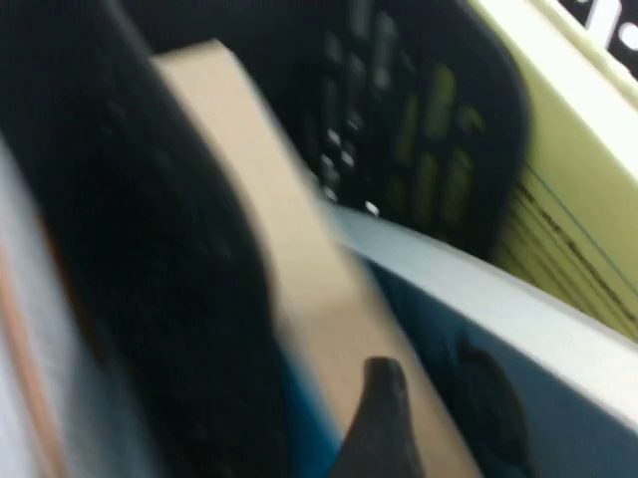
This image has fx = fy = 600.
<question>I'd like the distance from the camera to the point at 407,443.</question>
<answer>8.0 centimetres</answer>
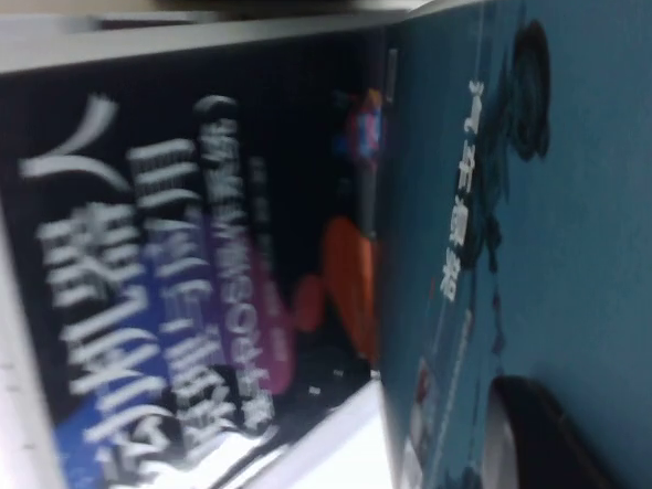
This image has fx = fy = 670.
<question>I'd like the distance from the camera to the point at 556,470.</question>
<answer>8.0 centimetres</answer>
